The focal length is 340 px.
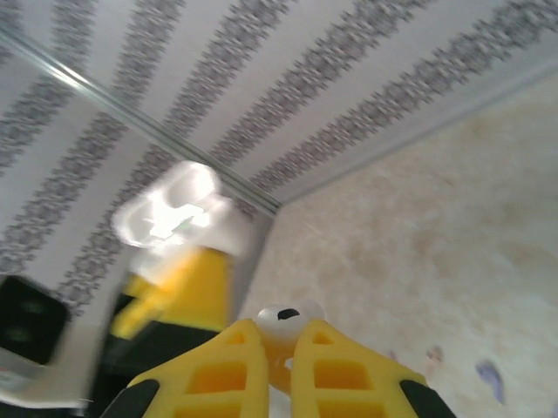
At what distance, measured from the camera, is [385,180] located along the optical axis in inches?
24.34

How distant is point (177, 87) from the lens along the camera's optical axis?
2.420 feet

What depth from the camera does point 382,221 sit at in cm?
56.6

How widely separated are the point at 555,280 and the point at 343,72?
0.425 m

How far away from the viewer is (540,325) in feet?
1.007

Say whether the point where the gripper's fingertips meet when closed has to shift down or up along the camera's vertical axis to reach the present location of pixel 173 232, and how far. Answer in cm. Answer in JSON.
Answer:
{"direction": "up", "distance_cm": 2.6}

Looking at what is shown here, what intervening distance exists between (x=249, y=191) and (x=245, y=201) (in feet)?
0.107

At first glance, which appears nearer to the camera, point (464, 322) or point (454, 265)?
point (464, 322)

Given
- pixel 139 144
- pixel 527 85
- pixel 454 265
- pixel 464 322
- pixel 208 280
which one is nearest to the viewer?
pixel 208 280

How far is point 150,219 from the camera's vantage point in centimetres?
17.9

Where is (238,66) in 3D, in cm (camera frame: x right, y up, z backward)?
(-7.6, 27.4, -64.0)

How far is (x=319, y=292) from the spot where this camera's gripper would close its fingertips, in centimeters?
52.6

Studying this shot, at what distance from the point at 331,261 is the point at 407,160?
0.222m

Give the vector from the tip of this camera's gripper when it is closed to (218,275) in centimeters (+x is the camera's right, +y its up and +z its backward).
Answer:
(-3.0, 0.5, -7.3)

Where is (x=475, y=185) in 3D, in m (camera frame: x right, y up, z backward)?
(0.258, 0.036, -0.448)

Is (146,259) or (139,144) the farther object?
(139,144)

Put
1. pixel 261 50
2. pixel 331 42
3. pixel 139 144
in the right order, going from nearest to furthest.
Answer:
pixel 331 42 < pixel 261 50 < pixel 139 144

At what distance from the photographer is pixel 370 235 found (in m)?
0.572

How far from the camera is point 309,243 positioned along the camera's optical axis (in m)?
0.725

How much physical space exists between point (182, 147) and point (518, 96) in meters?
0.723

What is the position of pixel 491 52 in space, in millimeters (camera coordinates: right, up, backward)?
(295, 223, -472)

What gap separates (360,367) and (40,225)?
0.809 meters

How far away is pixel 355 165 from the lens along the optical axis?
741mm

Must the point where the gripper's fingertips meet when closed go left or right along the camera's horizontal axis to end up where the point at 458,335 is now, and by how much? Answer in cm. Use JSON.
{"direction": "right", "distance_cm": 19.0}

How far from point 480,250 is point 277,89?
450 millimetres

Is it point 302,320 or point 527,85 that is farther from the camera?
point 527,85

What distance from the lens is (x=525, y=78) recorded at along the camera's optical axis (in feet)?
1.561
